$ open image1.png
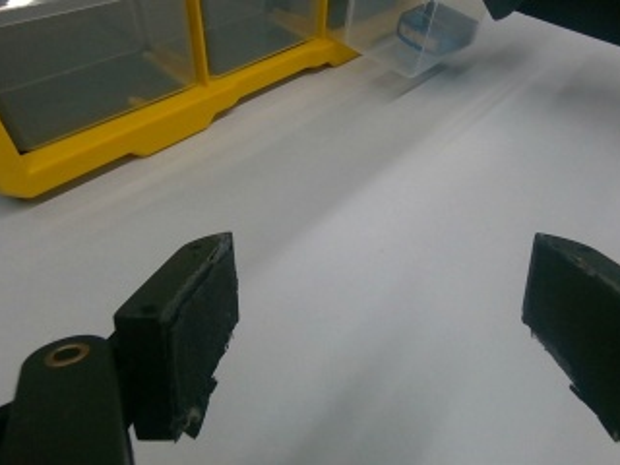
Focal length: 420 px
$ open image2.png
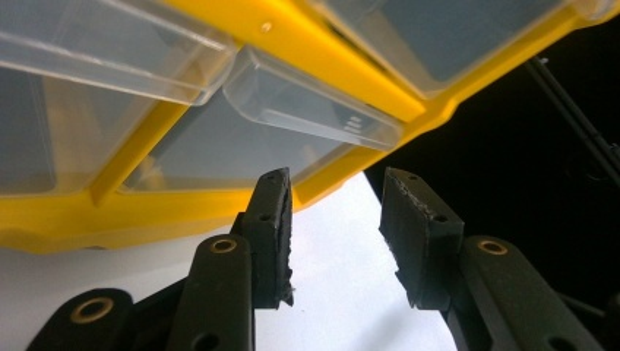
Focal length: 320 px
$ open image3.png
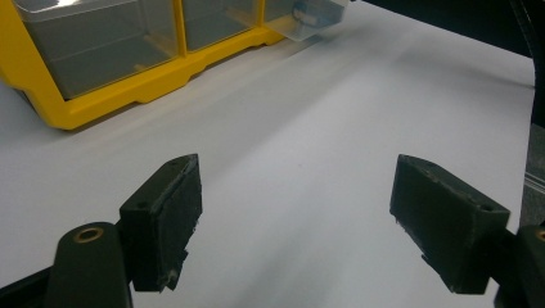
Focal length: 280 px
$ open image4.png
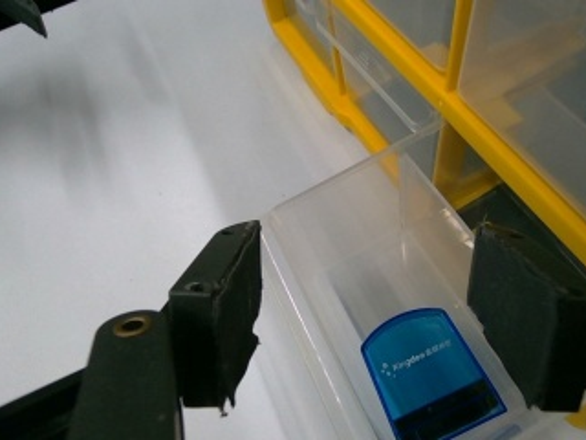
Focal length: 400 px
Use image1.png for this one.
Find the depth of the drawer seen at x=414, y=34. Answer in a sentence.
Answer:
Looking through the camera, the drawer seen at x=414, y=34 is about 318 mm away.
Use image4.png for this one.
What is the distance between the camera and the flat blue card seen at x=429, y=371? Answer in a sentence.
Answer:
The distance between the camera and the flat blue card seen at x=429, y=371 comes out to 179 mm.
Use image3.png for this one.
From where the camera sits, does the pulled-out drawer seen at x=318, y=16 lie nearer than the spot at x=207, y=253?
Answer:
Nope
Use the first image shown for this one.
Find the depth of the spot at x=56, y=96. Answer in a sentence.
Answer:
Looking through the camera, the spot at x=56, y=96 is about 230 mm away.
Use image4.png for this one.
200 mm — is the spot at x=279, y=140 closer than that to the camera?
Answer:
Nope
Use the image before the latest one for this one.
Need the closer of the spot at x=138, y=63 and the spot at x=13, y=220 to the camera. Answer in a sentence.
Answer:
Comparing the spot at x=138, y=63 and the spot at x=13, y=220, the smaller distance from the camera belongs to the spot at x=13, y=220.
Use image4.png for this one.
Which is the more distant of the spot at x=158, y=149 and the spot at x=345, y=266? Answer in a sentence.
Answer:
For the spot at x=158, y=149 versus the spot at x=345, y=266, the deeper object is the spot at x=158, y=149.
